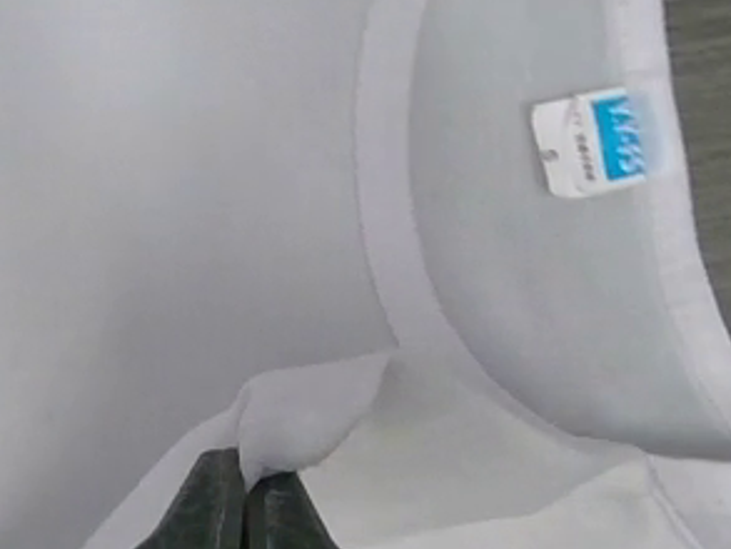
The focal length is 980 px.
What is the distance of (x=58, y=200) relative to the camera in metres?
0.24

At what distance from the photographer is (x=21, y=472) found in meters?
0.24

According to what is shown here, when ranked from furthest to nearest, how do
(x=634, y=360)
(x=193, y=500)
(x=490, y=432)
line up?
(x=634, y=360)
(x=490, y=432)
(x=193, y=500)

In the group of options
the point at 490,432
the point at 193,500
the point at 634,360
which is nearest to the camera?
the point at 193,500

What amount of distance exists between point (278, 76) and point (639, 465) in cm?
13.2

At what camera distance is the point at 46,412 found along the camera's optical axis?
244 mm

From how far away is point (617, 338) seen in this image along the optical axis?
26.1cm

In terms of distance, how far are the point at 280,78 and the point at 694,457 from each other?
0.14 metres

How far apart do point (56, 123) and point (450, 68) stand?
10.1cm

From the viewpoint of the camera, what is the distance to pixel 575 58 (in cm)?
25.9

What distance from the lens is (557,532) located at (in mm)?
239

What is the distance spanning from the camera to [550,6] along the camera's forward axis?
25.9cm

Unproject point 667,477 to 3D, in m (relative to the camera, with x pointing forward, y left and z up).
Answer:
(0.252, -0.076, -0.052)

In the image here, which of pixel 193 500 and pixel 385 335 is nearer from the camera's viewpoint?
pixel 193 500

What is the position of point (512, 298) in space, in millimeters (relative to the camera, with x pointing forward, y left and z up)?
(258, -37, -7)

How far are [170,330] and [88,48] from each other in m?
0.07

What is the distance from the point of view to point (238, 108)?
250 millimetres

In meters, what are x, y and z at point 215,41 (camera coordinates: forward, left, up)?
(0.249, 0.038, 0.058)

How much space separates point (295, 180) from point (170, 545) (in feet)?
0.53

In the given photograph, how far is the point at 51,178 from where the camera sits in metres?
0.24

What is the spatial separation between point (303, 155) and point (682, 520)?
132 millimetres

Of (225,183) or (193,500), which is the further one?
(225,183)
